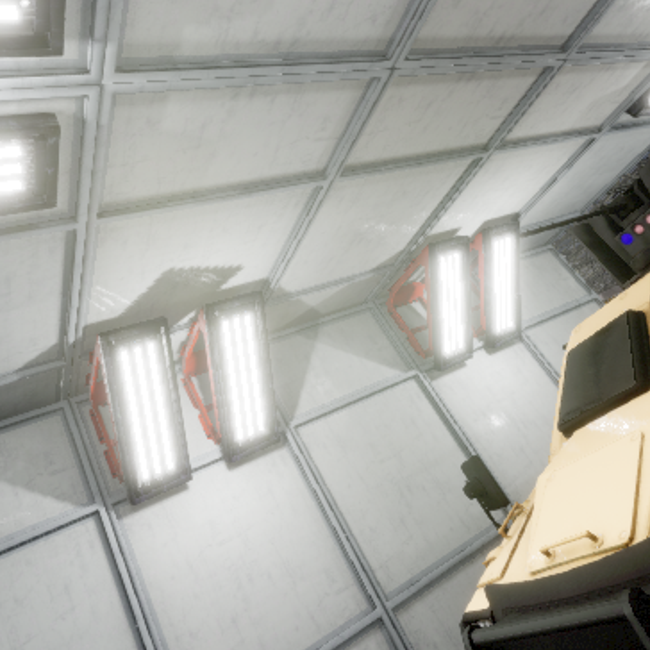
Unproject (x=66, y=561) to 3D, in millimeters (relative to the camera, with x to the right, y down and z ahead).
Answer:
(-2190, 1970, 4790)

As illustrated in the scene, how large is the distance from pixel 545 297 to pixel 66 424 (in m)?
7.10

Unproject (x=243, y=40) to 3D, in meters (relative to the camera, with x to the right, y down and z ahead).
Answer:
(-0.45, -1.56, 2.94)

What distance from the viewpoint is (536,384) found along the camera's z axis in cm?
811

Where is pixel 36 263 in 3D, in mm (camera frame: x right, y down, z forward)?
(-1925, -411, 3567)

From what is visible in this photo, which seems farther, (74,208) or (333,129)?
(333,129)

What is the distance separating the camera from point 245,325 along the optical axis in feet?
18.1

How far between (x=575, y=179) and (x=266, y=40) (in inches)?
241

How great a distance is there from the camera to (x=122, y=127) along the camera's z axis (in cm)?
299

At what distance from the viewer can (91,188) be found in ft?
10.4

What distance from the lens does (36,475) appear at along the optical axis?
5.01 meters

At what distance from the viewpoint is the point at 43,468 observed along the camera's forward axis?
5060 millimetres

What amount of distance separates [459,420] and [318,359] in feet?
6.07

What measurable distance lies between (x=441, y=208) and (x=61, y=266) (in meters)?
4.08

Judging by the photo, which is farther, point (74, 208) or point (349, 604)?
point (349, 604)

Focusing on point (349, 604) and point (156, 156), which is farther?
point (349, 604)

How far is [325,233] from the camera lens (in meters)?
5.42

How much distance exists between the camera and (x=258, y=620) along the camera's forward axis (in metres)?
5.20

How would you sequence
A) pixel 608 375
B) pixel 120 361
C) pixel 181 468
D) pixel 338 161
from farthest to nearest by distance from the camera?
pixel 181 468 > pixel 120 361 > pixel 338 161 > pixel 608 375

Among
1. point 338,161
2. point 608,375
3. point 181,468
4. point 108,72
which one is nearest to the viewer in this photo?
point 108,72

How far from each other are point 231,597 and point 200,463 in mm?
1174

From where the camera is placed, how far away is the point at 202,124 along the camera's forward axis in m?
3.31

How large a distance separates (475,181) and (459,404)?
275 cm
